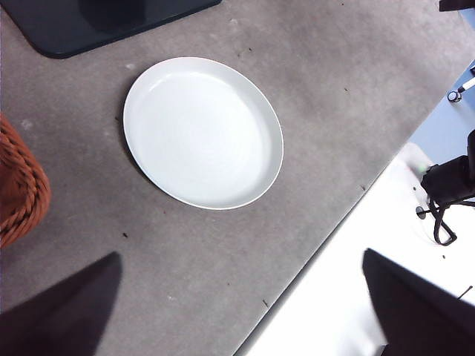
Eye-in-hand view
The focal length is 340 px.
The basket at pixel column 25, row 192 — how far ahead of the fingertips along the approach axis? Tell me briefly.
That'd be 11.8 centimetres.
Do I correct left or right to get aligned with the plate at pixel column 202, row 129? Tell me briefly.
Left for the plate at pixel column 202, row 129.
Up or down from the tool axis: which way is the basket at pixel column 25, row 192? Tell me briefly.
Go down.
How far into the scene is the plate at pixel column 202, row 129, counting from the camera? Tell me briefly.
38.9 centimetres from the camera.
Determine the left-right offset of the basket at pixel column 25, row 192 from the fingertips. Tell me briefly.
Close to 15.6 centimetres to the left.
